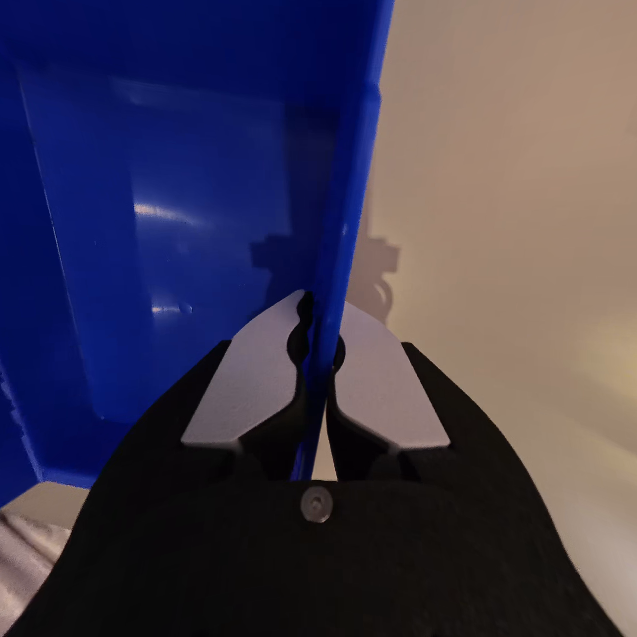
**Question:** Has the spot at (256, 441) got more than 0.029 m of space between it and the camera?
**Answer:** Yes

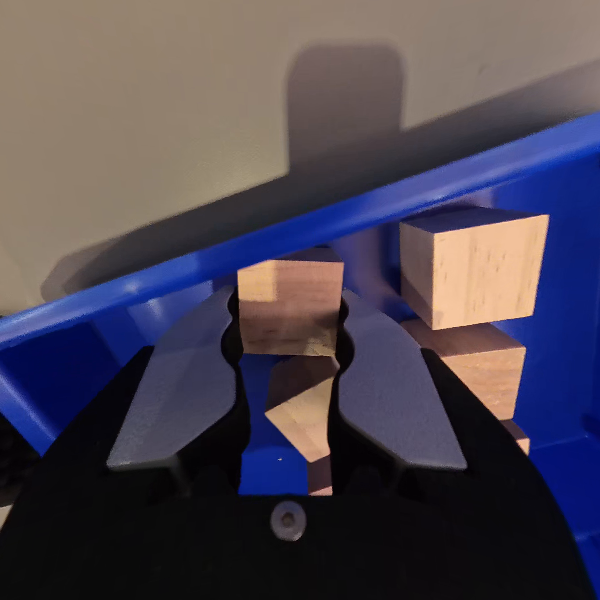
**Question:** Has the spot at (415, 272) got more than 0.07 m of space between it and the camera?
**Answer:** Yes

